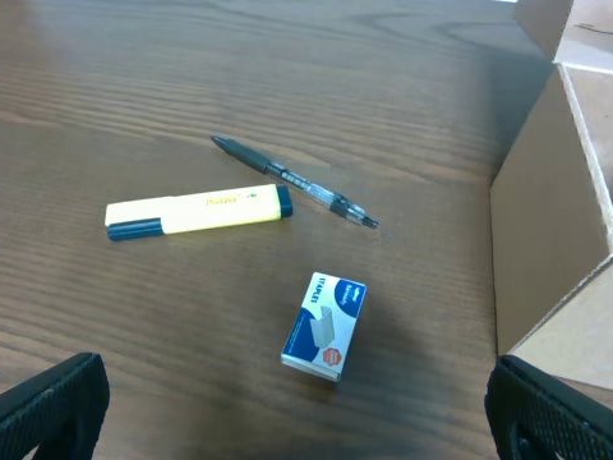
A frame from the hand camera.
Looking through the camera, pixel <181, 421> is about 19.6 centimeters away.
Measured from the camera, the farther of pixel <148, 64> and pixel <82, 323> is pixel <148, 64>.
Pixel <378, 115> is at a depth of 35.4 centimeters.
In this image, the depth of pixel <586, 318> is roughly 17.3 centimeters.
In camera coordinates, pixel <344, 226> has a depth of 27.5 centimeters.
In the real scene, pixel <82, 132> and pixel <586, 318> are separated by 35.0 centimeters, point to point.
